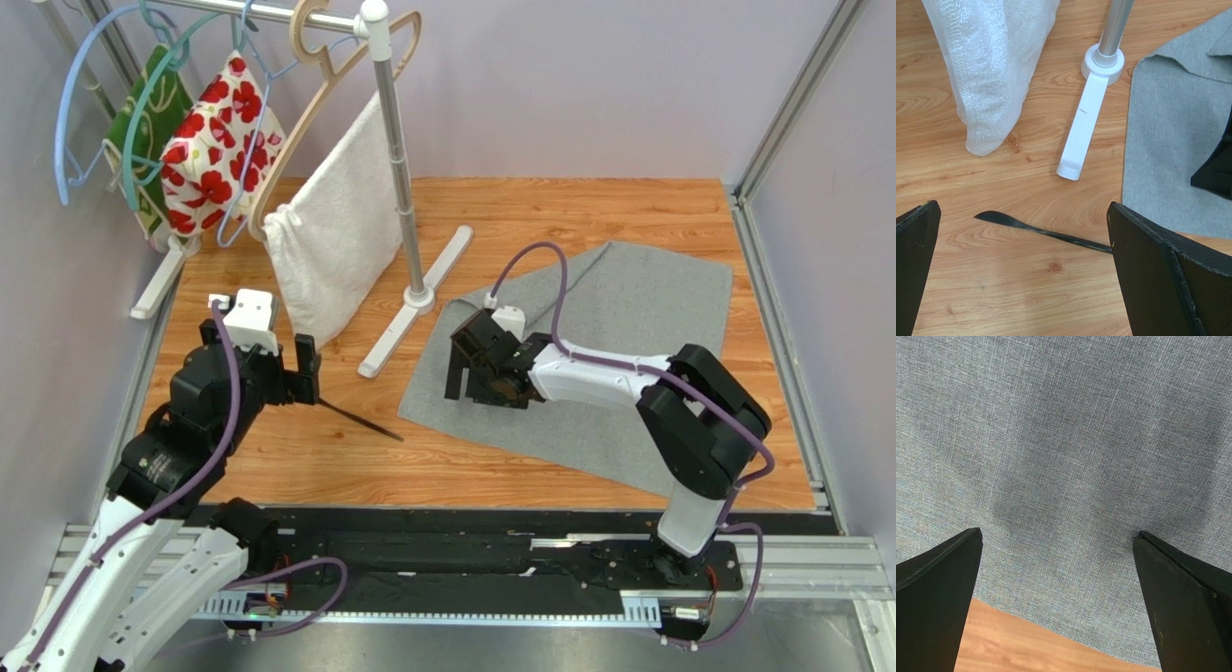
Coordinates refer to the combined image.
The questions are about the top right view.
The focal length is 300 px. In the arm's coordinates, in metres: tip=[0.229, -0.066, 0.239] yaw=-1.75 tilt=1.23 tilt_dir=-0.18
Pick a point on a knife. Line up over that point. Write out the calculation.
Knife: at (1038, 228)
Where the gripper would land: (1027, 252)
Gap right in the picture: about 0.013 m
Gap up in the picture: about 0.030 m
Picture right, in the arm's axes = (cos(yaw), sin(yaw)) = (cos(-1.75), sin(-1.75)) = (-0.178, -0.984)
Picture up, in the arm's axes = (-sin(yaw), cos(yaw)) = (0.984, -0.178)
Move = gap right * picture right + gap up * picture up = 0.013 * (-0.178, -0.984) + 0.030 * (0.984, -0.178) = (0.027, -0.018) m
Goal = tip + move = (0.229, -0.066) + (0.027, -0.018) = (0.256, -0.084) m
Distance to move = sqrt(0.027^2 + (-0.018)^2) = 0.032 m
Lined up before the move (within 0.02 m)? 0.032 >= 0.02, so no
